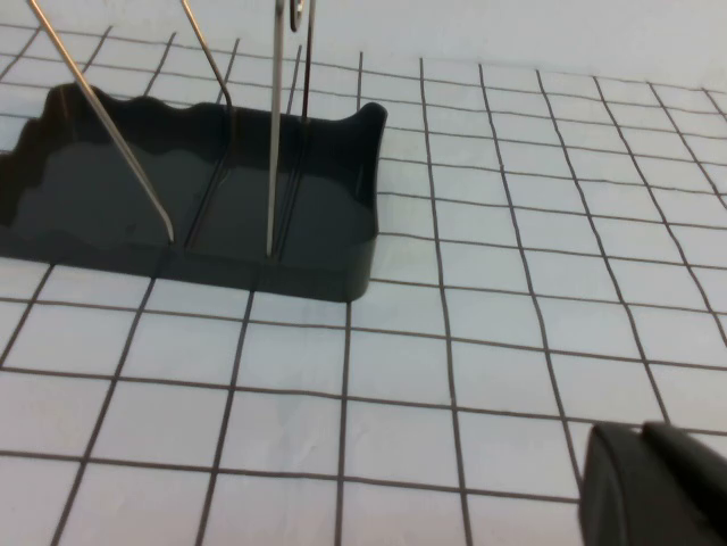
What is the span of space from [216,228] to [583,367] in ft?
0.68

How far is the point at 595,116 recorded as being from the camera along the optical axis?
0.52m

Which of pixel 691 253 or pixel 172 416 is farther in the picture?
pixel 691 253

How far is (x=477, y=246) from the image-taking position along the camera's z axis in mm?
390

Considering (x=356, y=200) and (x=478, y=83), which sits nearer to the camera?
(x=356, y=200)

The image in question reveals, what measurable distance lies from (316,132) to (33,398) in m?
0.23

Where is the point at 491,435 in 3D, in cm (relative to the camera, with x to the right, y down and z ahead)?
(5.6, 6.3, 29.6)

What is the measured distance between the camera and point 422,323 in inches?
13.38

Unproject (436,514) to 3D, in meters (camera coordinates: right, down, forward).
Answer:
(0.029, 0.088, 0.268)

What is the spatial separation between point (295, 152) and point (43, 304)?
0.18 m

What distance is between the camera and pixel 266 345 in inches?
12.50

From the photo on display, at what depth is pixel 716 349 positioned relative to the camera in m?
0.35

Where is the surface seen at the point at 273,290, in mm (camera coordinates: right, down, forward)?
(-44, 1, 341)

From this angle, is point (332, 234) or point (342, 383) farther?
point (332, 234)

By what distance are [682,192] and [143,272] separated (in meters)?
0.34

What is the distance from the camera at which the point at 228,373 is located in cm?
30.4

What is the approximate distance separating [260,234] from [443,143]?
15.5 centimetres

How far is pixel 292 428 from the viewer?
288 mm

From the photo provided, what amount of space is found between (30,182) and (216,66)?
15.9cm

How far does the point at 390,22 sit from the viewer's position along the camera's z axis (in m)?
0.54

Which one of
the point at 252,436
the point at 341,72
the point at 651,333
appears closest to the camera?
the point at 252,436

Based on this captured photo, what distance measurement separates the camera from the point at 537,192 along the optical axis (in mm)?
437

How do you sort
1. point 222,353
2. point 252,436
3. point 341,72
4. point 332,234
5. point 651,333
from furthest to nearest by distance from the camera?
point 341,72
point 332,234
point 651,333
point 222,353
point 252,436
